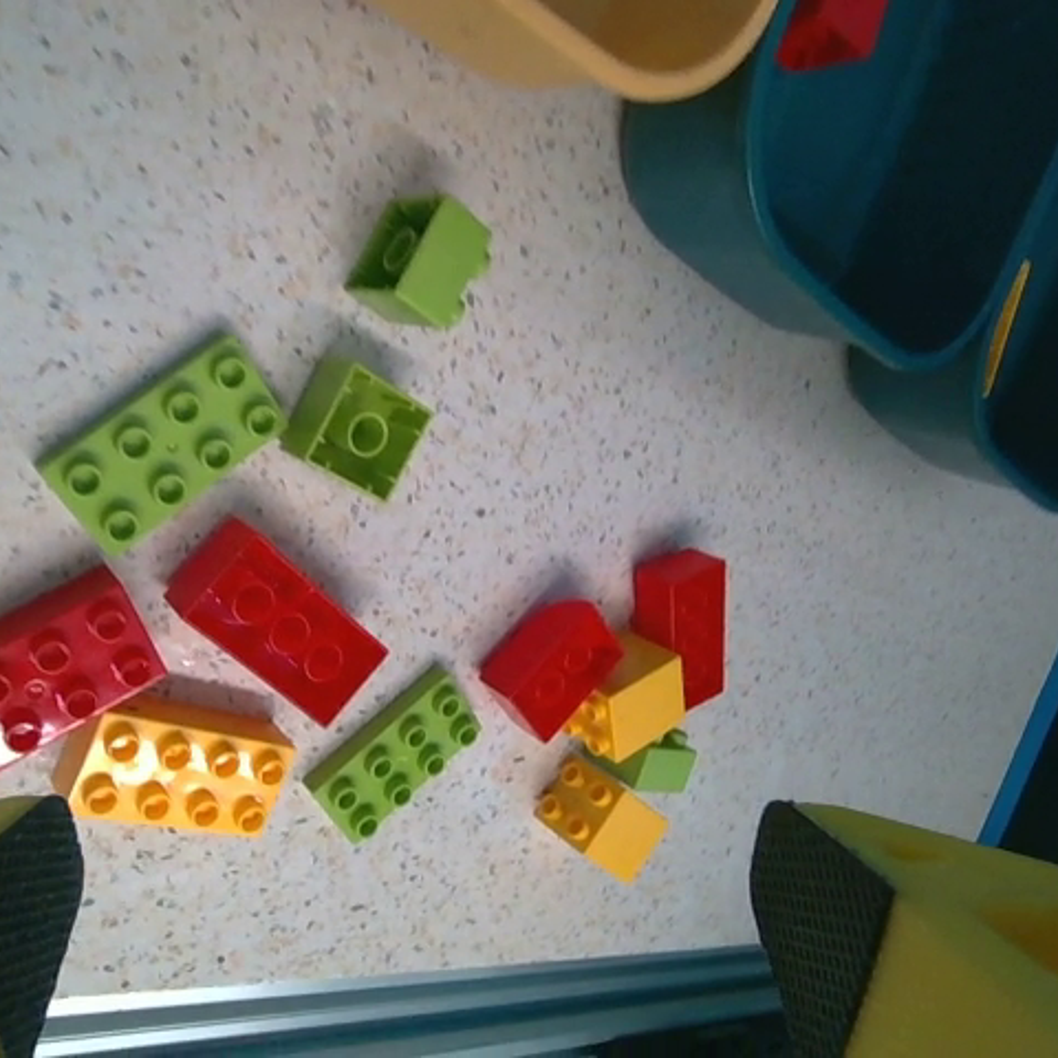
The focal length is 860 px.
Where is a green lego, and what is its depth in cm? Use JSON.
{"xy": [155, 452], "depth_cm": 23.2}
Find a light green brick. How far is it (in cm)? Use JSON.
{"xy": [371, 776], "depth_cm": 29.5}
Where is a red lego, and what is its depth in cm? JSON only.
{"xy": [18, 682], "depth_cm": 22.0}
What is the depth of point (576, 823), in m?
0.35
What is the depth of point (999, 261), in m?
0.32
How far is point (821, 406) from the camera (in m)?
0.39
